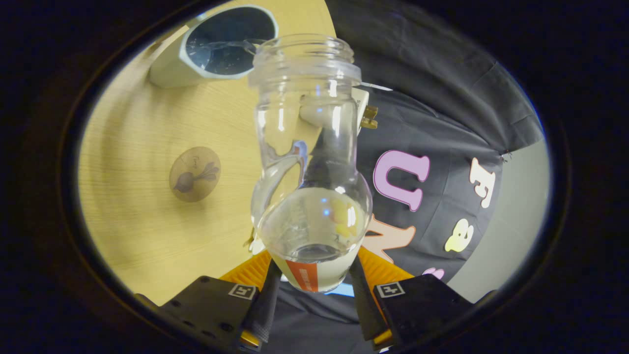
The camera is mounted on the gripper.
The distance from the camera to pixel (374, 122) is 49.7 cm.
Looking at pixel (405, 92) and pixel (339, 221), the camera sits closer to pixel (339, 221).
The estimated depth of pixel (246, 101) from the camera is 24.9 cm.
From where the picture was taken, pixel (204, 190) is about 25.0 cm away.
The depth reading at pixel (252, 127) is 30.6 cm.
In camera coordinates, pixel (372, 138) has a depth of 81.0 cm.
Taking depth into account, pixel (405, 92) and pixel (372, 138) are 44.1 cm apart.
